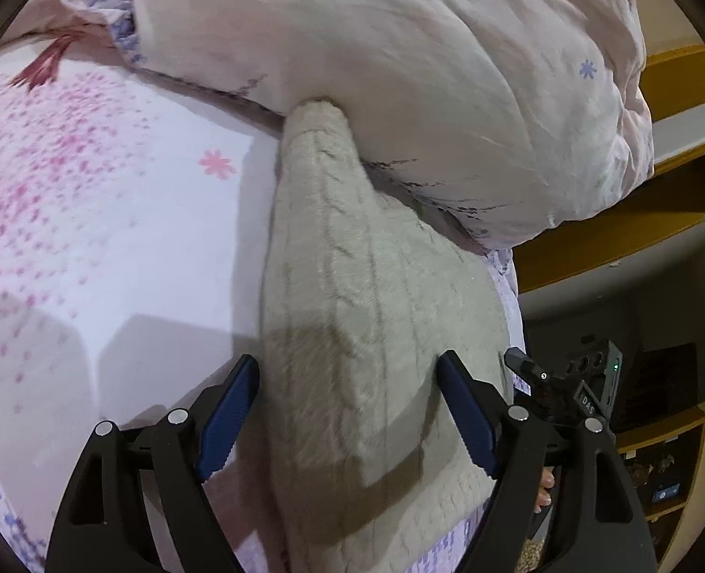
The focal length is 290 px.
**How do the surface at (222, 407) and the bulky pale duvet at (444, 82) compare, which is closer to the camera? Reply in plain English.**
I'd say the surface at (222, 407).

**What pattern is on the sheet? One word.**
Floral

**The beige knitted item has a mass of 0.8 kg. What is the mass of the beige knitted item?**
The beige knitted item has a mass of 0.8 kg.

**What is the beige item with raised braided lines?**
A knitted garment or cloth

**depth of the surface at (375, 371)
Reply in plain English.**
The camera is 9.4 cm from the surface at (375, 371).

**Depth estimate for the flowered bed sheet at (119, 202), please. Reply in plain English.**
Its depth is about 8.7 cm.

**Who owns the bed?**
The photo can't show who owns the bed.

